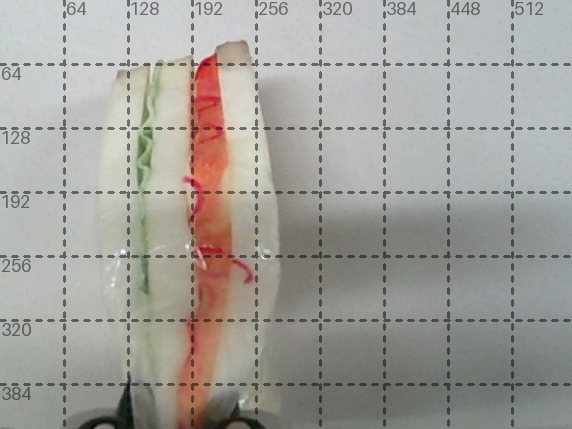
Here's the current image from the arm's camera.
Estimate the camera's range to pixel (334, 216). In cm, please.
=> around 24.9 cm
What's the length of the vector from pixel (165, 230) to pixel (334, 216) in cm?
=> around 10.7 cm
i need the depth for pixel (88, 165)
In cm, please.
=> around 23.9 cm
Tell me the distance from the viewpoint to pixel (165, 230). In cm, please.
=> around 15.7 cm
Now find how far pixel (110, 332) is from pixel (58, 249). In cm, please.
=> around 4.4 cm
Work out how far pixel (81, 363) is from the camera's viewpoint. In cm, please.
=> around 25.2 cm
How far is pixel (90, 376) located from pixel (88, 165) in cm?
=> around 9.4 cm
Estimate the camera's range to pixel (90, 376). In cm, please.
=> around 25.4 cm
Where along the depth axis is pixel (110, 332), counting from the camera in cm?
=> around 25.1 cm
